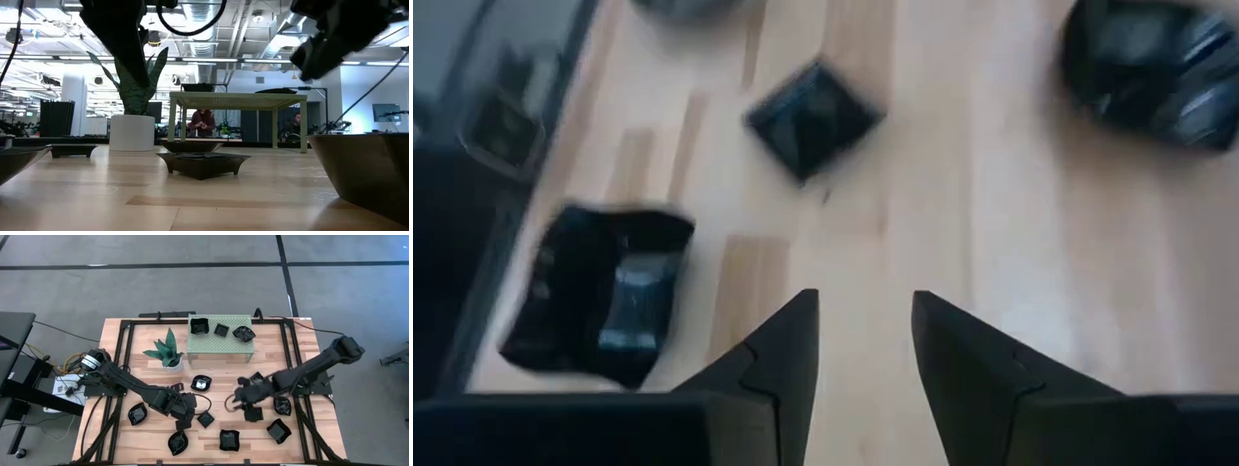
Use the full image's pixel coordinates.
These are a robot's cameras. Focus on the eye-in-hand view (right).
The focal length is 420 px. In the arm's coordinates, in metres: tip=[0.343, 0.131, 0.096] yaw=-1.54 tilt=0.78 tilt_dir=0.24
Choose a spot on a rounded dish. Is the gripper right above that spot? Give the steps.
Rounded dish: pixel (1162, 72)
Going straight down, the gripper lands at: (891, 359)
Error right in the picture ≈ 0.142 m
Error up in the picture ≈ 0.132 m
Picture right, in the arm's axes = (cos(yaw), sin(yaw)) = (cos(-1.54), sin(-1.54)) = (0.031, -1.000)
Picture up, in the arm's axes = (-sin(yaw), cos(yaw)) = (1.000, 0.031)
Move = error right × picture right + error up × picture up = 0.142 × (0.031, -1.000) + 0.132 × (1.000, 0.031) = (0.136, -0.138) m
Goal = tip + move = (0.343, 0.131) + (0.136, -0.138) = (0.479, -0.007) m
Distance to move = √(0.136² + (-0.138)²) = 0.194 m
Lined up (within 0.02 m)? 0.194 ≥ 0.02, so no
